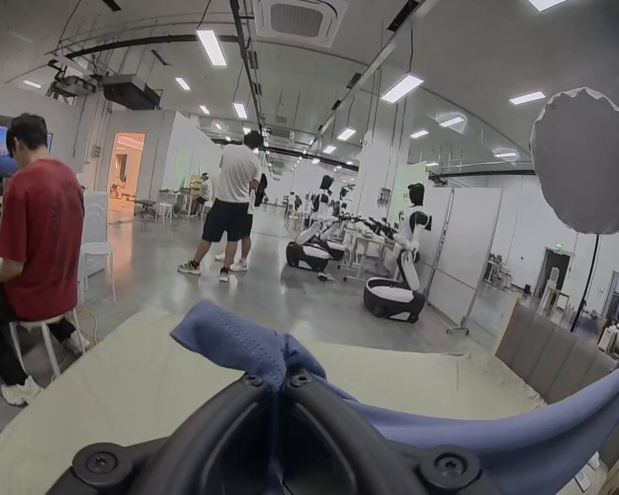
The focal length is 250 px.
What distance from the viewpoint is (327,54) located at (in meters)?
5.324

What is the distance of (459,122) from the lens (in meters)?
6.723

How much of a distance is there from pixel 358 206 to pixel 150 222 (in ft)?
17.132

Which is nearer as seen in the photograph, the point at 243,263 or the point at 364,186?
the point at 243,263

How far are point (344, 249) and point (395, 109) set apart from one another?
4077 millimetres

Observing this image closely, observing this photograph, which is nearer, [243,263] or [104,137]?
[243,263]

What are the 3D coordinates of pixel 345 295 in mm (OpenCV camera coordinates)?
(483, 626, 3229)

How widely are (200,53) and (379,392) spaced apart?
8.405 meters

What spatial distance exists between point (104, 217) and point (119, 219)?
144.32 inches

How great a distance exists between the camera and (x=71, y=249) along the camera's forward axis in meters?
0.663

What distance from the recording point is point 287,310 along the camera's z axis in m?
2.403

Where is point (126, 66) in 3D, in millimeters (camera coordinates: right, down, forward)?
(-5089, -5468, 4555)

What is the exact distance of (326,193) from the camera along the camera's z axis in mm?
3931

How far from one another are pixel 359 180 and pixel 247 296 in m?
4.905

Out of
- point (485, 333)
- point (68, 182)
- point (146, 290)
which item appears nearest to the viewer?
point (68, 182)

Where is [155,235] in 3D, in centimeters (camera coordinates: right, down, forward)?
(-292.3, -25.4, 409.7)

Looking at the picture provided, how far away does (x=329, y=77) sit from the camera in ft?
20.760

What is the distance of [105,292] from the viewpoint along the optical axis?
1688 millimetres

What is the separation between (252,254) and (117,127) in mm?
5973

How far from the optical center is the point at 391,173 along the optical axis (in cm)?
609.9

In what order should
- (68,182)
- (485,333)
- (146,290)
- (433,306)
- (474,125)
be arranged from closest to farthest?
(68,182) < (146,290) < (485,333) < (433,306) < (474,125)

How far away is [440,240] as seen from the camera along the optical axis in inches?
135.55

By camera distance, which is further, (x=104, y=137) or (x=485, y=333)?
(x=104, y=137)
